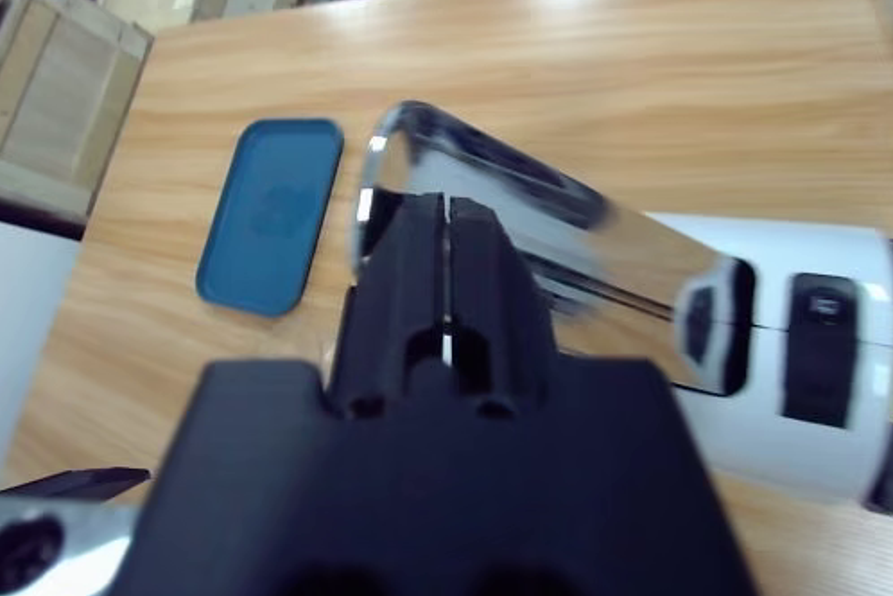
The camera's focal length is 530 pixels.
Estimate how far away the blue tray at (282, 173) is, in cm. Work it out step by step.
Physical size ≈ 23.1 cm
Opposite edges: (242, 309), (295, 121)
Size in pixels = √((295 - 242)² + (309 - 121)²) = 195 px
Depth = focal length × physical size / size in pixels = 530 × 23.1 / 195 = 62.8 cm
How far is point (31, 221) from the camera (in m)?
0.962
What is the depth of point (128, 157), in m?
0.805
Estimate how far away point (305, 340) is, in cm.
55.0
